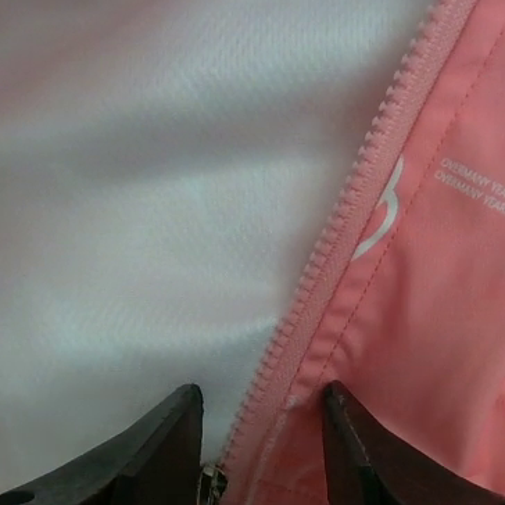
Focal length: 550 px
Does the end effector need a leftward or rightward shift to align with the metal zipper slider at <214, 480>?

left

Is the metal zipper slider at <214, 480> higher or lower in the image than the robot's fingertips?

lower

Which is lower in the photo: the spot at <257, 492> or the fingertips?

the spot at <257, 492>

